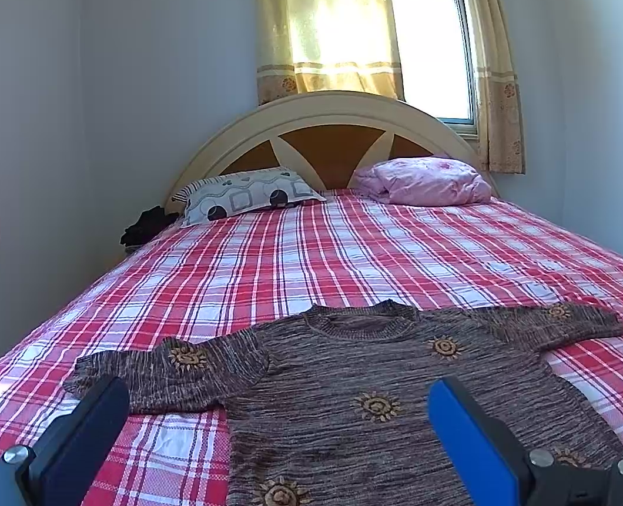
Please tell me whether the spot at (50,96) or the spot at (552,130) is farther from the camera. spot at (552,130)
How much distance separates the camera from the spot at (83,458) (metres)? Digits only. 0.07
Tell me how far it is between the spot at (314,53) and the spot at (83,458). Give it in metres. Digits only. 2.03
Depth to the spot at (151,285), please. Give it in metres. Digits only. 0.77
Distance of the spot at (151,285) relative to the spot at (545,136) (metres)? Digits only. 2.35
